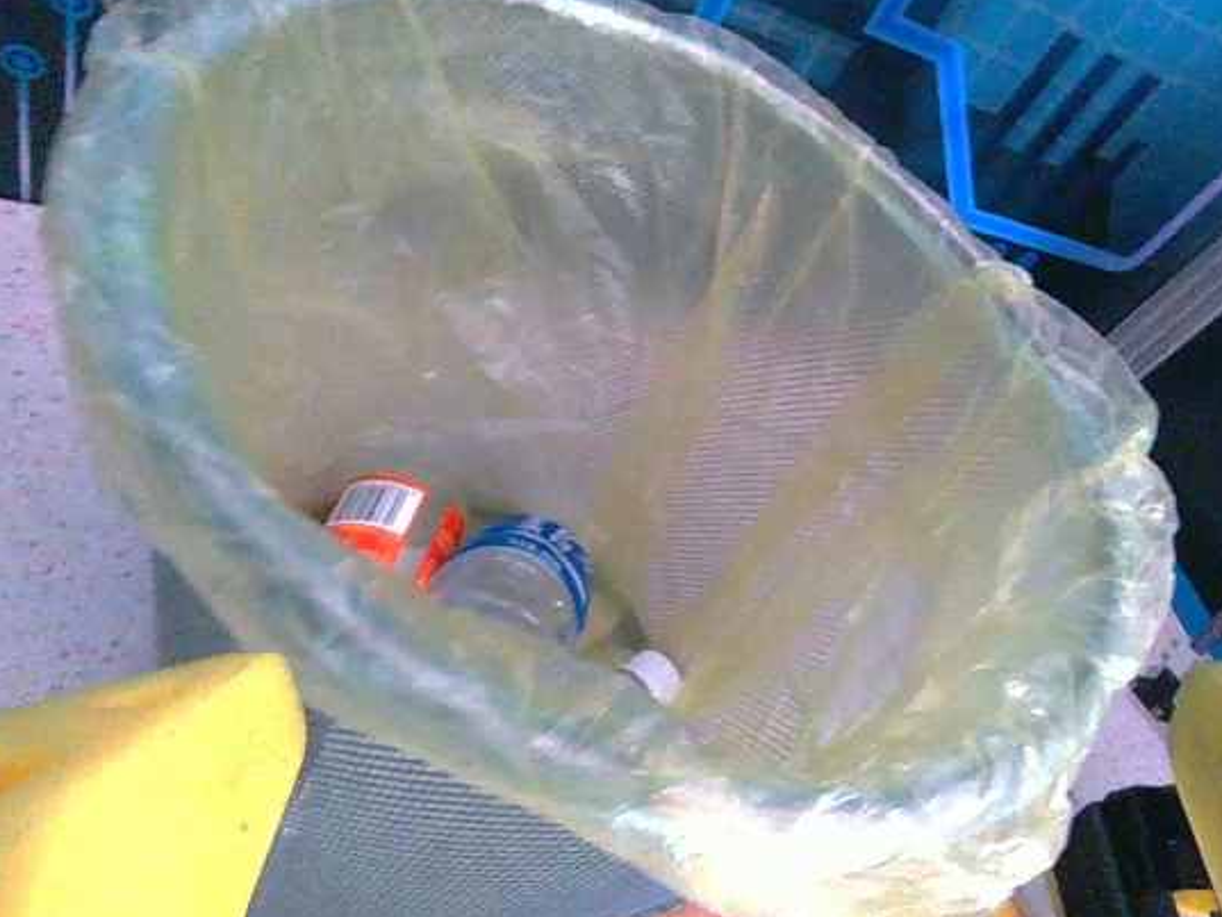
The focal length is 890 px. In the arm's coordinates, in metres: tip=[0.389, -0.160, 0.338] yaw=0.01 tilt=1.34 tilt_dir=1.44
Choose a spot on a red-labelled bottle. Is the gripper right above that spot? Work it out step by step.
Red-labelled bottle: pixel (385, 517)
Where the gripper would land: (570, 844)
Error right in the image ≈ -0.028 m
Error up in the image ≈ 0.196 m
Image right, in the arm's axes = (cos(yaw), sin(yaw)) = (cos(0.01), sin(0.01)) = (1.000, 0.010)
Image up, in the arm's axes = (-sin(yaw), cos(yaw)) = (-0.010, 1.000)
Move = error right × image right + error up × image up = -0.028 × (1.000, 0.010) + 0.196 × (-0.010, 1.000) = (-0.030, 0.196) m
Target = tip + move = (0.389, -0.160) + (-0.030, 0.196) = (0.359, 0.036) m
Length of the move = √((-0.030)² + 0.196²) = 0.198 m
Lined up (within 0.02 m)? 0.198 ≥ 0.02, so no
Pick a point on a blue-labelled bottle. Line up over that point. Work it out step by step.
Blue-labelled bottle: pixel (517, 574)
Where the gripper would land: (570, 844)
Error right in the image ≈ 0.029 m, ignoring height (the point only appears left of the landing spot because of the viewpoint)
Error up in the image ≈ 0.174 m
Image right, in the arm's axes = (cos(yaw), sin(yaw)) = (cos(0.01), sin(0.01)) = (1.000, 0.010)
Image up, in the arm's axes = (-sin(yaw), cos(yaw)) = (-0.010, 1.000)
Move = error right × image right + error up × image up = 0.029 × (1.000, 0.010) + 0.174 × (-0.010, 1.000) = (0.027, 0.174) m
Target = tip + move = (0.389, -0.160) + (0.027, 0.174) = (0.416, 0.014) m
Length of the move = √(0.027² + 0.174²) = 0.176 m
Already lined up (within 0.02 m)? 0.176 ≥ 0.02, so no
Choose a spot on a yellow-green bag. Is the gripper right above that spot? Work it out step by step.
Yellow-green bag: pixel (676, 290)
Where the gripper would land: (570, 844)
Error right in the image ≈ 0.045 m
Error up in the image ≈ 0.257 m
Image right, in the arm's axes = (cos(yaw), sin(yaw)) = (cos(0.01), sin(0.01)) = (1.000, 0.010)
Image up, in the arm's axes = (-sin(yaw), cos(yaw)) = (-0.010, 1.000)
Move = error right × image right + error up × image up = 0.045 × (1.000, 0.010) + 0.257 × (-0.010, 1.000) = (0.042, 0.257) m
Target = tip + move = (0.389, -0.160) + (0.042, 0.257) = (0.431, 0.097) m
Length of the move = √(0.042² + 0.257²) = 0.260 m
Lined up (within 0.02 m)? 0.260 ≥ 0.02, so no
